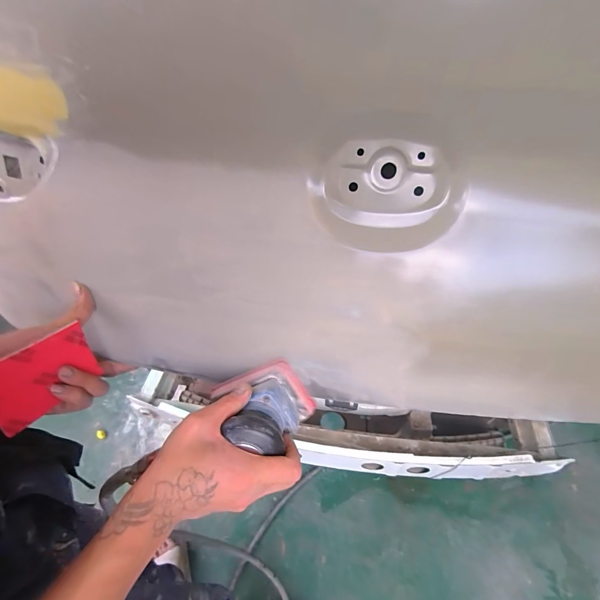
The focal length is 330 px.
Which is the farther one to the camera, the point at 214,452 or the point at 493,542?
the point at 493,542

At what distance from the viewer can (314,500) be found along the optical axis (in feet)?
3.538

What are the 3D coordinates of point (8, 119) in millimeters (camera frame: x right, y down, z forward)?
(-284, -175, 334)

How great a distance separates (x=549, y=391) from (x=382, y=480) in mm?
966

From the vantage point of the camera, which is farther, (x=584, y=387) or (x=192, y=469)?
(x=584, y=387)

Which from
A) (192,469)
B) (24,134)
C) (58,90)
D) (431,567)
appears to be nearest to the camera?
(192,469)

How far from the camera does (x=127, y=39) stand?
0.275 metres

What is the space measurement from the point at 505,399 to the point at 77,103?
0.498m

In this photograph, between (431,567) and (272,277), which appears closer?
(272,277)

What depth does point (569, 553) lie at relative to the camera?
3.227 feet

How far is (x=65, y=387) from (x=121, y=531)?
0.536 feet

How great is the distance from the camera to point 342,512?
106.0cm

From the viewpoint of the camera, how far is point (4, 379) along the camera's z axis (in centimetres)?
29.2

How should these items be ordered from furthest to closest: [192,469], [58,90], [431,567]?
1. [431,567]
2. [58,90]
3. [192,469]

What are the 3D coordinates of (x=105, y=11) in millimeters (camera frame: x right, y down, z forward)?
(-147, -217, 264)

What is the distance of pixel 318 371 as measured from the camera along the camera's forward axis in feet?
1.155

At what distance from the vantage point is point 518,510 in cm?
104.1

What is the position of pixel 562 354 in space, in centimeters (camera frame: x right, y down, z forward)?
(24.5, 5.2, 30.7)

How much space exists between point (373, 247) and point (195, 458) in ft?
0.793

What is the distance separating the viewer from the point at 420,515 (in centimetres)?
105.3

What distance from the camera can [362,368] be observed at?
34.2 centimetres

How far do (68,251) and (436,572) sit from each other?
1244 millimetres

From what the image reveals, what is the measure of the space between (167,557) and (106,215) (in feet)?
3.480
